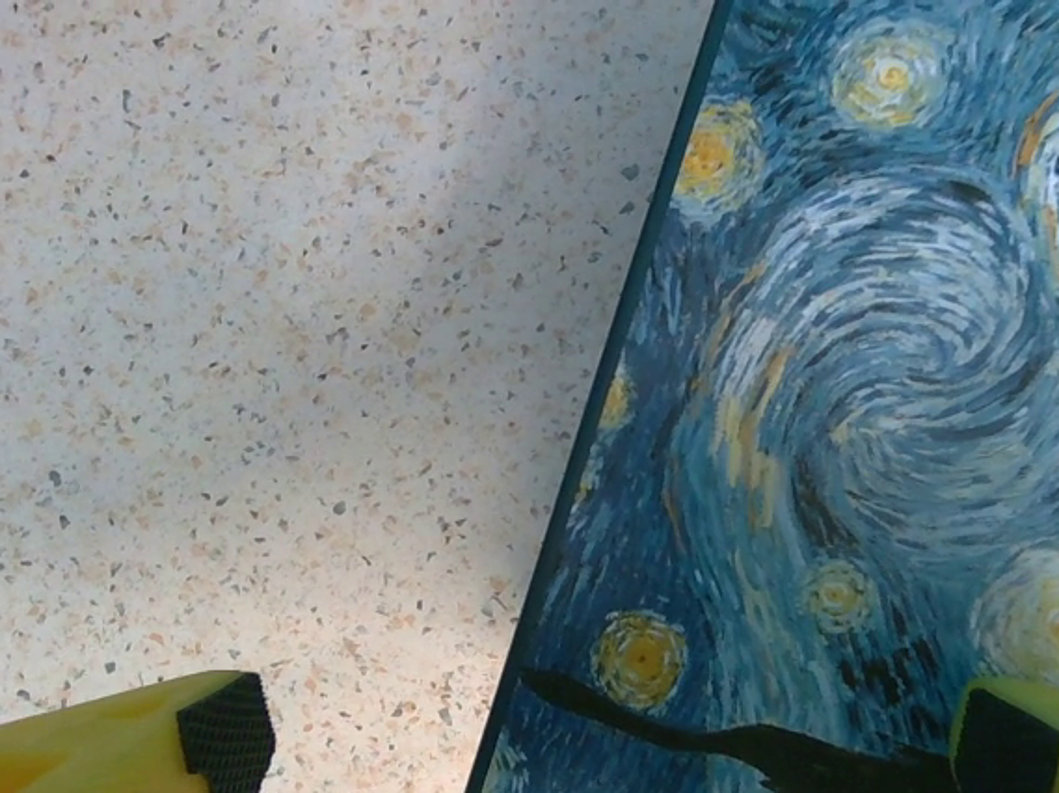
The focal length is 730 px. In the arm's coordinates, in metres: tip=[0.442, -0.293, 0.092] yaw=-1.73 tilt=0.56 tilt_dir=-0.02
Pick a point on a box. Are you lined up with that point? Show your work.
Box: at (875, 410)
Going straight down, the gripper lands at: (606, 708)
Offset right in the image ≈ 0.035 m
Offset up in the image ≈ 0.039 m
Image right, in the arm's axes = (cos(yaw), sin(yaw)) = (cos(-1.73), sin(-1.73)) = (-0.159, -0.987)
Image up, in the arm's axes = (-sin(yaw), cos(yaw)) = (0.987, -0.159)
Move = offset right × image right + offset up × image up = 0.035 × (-0.159, -0.987) + 0.039 × (0.987, -0.159) = (0.033, -0.041) m
New position = tip + move = (0.442, -0.293) + (0.033, -0.041) = (0.475, -0.334) m
Length of the move = √(0.033² + (-0.041)²) = 0.053 m
Lined up (within 0.02 m)? 0.053 ≥ 0.02, so no
